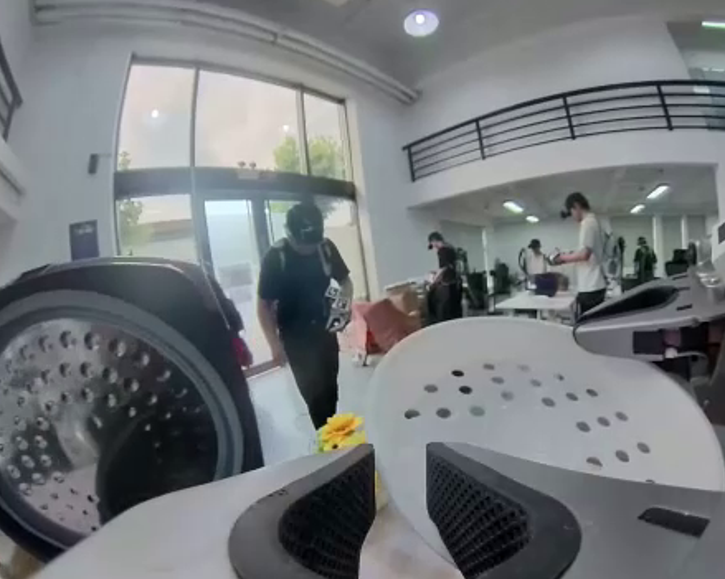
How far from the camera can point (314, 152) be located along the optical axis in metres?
3.95

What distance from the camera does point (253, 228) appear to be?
327.7 cm

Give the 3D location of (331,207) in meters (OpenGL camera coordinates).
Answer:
(-0.531, 1.374, -4.154)

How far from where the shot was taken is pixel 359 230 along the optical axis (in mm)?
4526

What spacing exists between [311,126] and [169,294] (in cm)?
470.5

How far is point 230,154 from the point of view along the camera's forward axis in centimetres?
304.2

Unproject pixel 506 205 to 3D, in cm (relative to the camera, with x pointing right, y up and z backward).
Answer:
(300.9, 189.2, -478.3)

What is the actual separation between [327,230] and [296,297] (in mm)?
2966

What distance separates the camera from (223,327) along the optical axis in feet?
0.53

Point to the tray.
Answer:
(554,400)

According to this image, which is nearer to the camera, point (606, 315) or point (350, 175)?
point (606, 315)

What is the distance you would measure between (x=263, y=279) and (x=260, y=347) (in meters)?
2.29

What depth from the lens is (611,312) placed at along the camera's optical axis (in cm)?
14.4

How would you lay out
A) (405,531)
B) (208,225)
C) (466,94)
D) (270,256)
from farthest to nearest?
(466,94) → (208,225) → (270,256) → (405,531)

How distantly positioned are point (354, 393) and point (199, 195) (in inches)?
114.82

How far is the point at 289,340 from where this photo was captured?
1.36 m

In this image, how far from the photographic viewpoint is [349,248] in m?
4.39

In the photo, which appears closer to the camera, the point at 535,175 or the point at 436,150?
the point at 535,175
